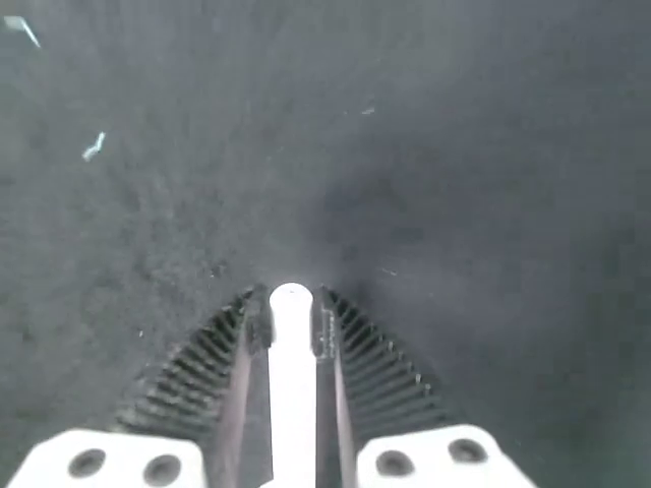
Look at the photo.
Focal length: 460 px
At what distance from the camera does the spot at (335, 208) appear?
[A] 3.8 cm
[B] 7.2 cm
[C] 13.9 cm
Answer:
[C] 13.9 cm
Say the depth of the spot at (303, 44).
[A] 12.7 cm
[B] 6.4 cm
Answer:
[A] 12.7 cm
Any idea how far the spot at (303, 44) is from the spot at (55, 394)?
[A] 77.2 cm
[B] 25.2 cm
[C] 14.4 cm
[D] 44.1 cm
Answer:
[C] 14.4 cm
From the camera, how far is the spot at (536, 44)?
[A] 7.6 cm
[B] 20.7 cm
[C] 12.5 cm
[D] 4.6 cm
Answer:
[C] 12.5 cm
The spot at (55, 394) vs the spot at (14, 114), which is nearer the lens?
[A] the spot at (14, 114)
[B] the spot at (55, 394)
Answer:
[A] the spot at (14, 114)
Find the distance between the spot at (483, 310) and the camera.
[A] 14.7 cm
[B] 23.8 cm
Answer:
[A] 14.7 cm
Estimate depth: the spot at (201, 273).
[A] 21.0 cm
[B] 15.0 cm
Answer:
[B] 15.0 cm
